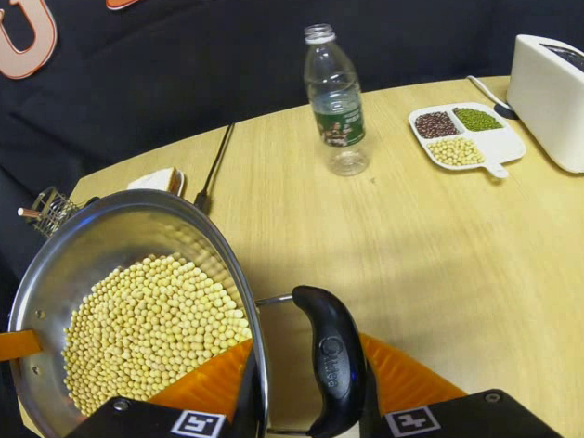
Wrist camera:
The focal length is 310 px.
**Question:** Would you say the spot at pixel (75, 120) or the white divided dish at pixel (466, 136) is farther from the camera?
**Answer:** The spot at pixel (75, 120)

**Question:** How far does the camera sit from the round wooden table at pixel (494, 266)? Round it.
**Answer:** 25 centimetres

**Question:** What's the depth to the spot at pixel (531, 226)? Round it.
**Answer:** 25 centimetres

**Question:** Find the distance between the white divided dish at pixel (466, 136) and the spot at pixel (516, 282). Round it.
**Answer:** 24 centimetres

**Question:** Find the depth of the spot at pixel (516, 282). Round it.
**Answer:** 23 centimetres

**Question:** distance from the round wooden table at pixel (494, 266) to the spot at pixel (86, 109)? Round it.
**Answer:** 78 centimetres

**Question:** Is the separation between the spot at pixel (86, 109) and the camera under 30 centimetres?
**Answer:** No

